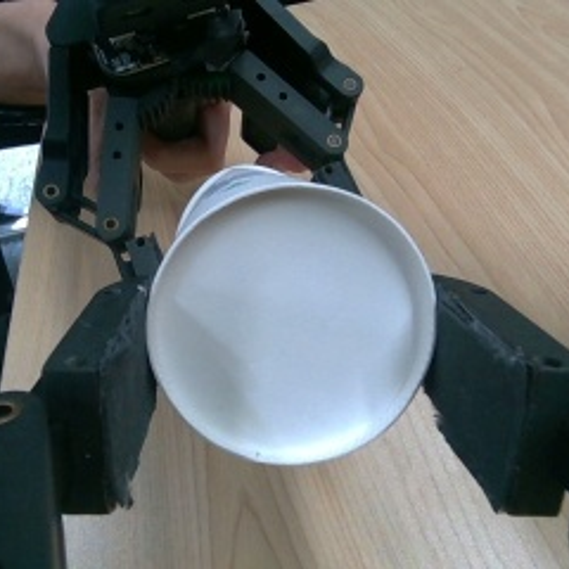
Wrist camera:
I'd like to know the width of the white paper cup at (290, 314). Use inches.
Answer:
2 inches
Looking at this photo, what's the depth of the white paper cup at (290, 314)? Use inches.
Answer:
4 inches
